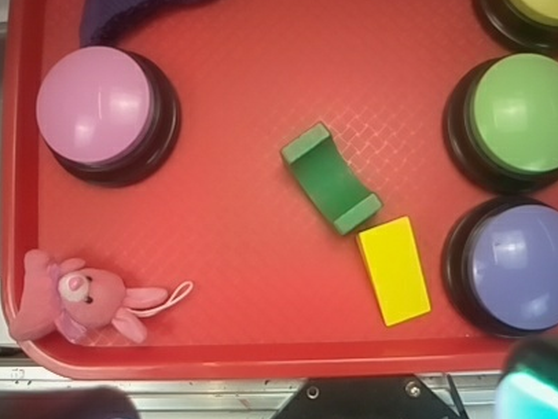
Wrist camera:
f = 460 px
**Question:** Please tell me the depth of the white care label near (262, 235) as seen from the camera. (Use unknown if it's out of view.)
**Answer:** unknown

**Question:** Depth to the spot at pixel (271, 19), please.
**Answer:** approx. 309 mm

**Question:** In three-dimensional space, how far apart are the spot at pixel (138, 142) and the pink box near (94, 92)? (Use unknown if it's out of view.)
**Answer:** unknown

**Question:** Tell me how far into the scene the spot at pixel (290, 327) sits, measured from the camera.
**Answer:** approx. 282 mm

